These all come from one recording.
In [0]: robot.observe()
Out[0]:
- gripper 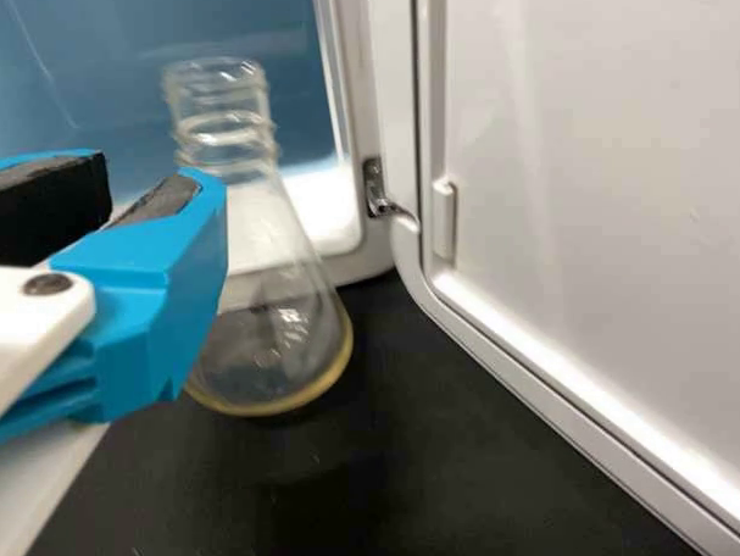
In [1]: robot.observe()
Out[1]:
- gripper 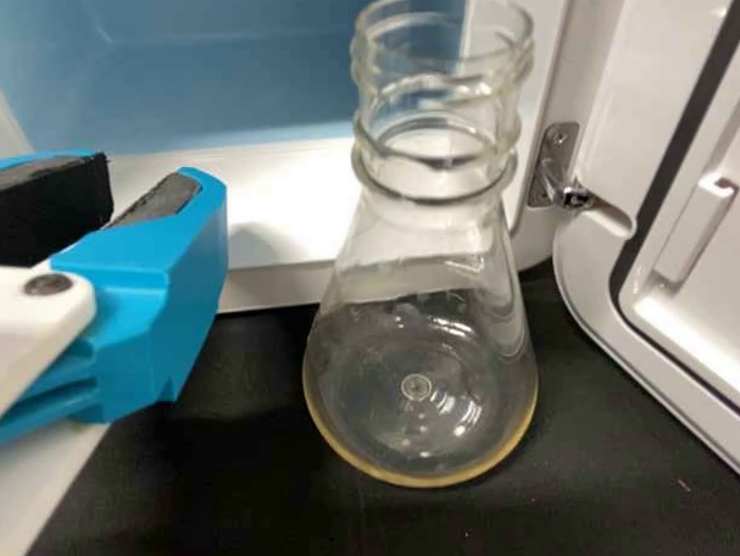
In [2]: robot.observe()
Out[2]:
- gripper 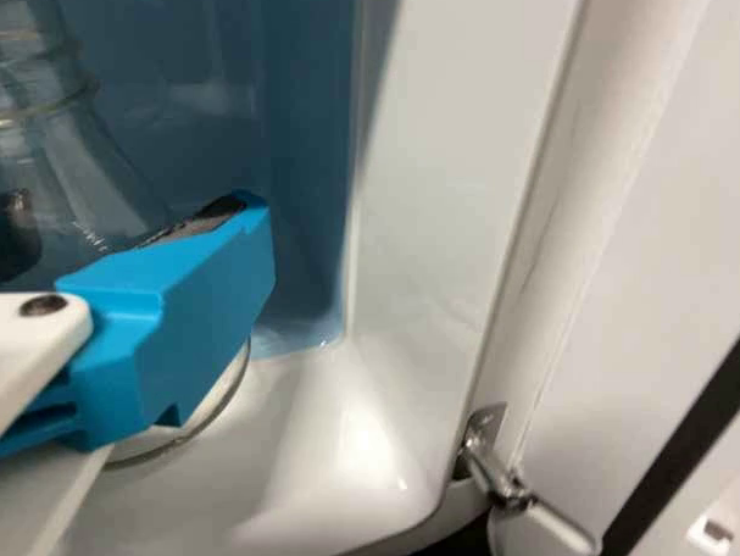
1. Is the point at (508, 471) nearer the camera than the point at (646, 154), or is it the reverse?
The point at (646, 154)
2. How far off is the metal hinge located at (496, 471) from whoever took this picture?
0.159 metres
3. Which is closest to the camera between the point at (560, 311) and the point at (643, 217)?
The point at (643, 217)
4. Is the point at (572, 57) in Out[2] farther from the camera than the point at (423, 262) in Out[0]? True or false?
False
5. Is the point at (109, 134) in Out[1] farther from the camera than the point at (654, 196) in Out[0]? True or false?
True
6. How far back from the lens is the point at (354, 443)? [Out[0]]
0.235 metres
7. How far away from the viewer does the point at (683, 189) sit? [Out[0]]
0.135 metres
